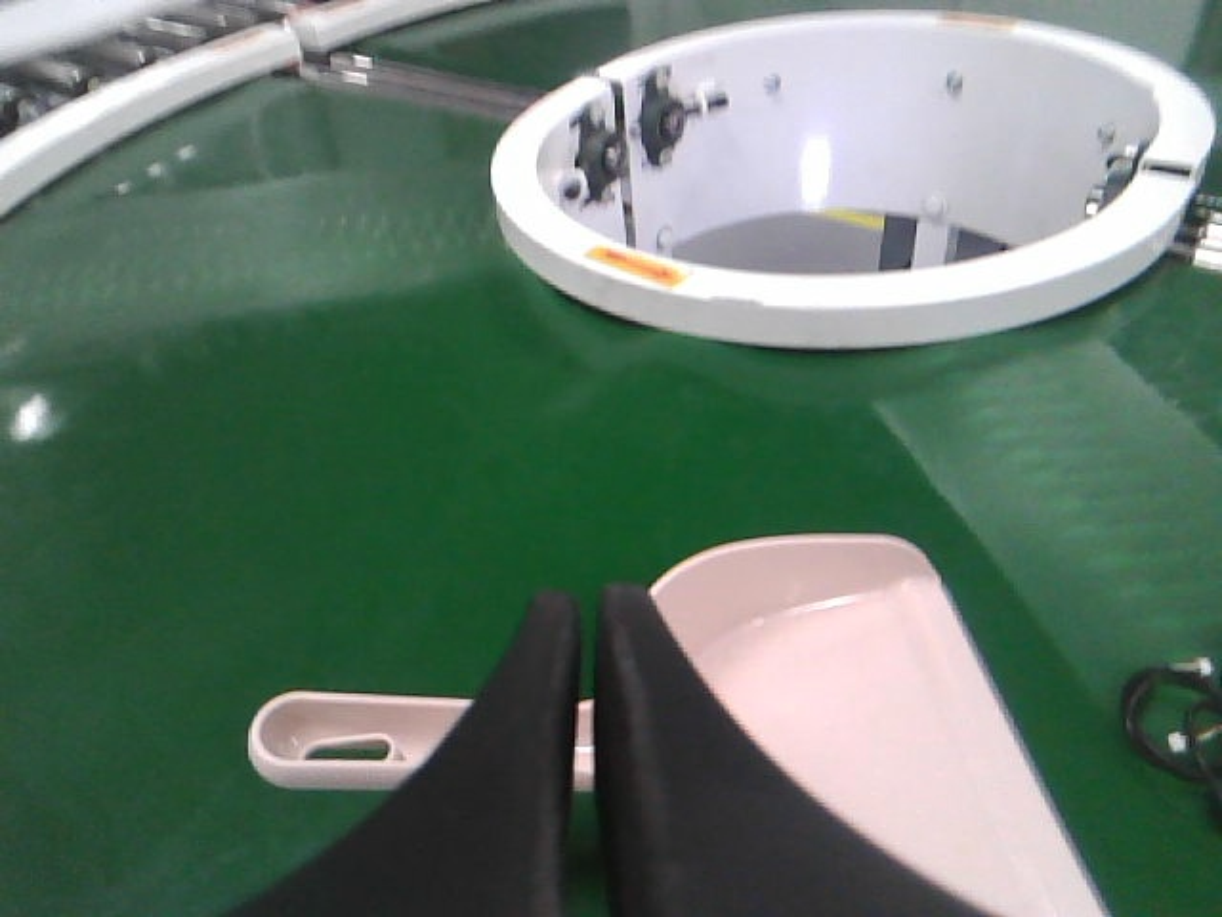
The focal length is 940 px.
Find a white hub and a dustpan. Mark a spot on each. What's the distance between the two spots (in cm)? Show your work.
White hub: pixel (802, 308), depth ≈ 59.5 cm
Dustpan: pixel (841, 690), depth ≈ 41.1 cm
Offset across the image ≈ 18.9 cm
Depth offset = 59.5 − 41.1 = 18.4 cm
Distance = √(offset across the image² + depth offset²) = √(18.9² + 18.4²) = 26.4 cm
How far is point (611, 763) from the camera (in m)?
0.090
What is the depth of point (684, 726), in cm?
8.8
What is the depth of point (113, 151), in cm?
105.0
